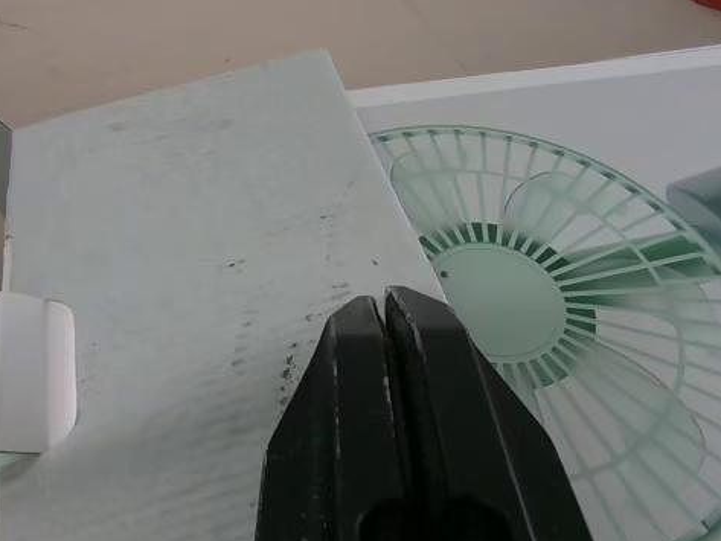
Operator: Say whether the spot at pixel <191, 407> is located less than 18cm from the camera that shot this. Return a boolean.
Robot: True
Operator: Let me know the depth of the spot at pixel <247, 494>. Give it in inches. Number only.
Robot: 3.5
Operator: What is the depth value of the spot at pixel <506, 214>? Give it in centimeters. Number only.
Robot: 14.0
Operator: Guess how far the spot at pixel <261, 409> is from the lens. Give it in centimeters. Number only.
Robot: 9.7
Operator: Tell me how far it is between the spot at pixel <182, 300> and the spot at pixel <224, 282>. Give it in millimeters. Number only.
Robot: 8
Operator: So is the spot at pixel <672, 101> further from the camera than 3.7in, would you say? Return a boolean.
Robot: True
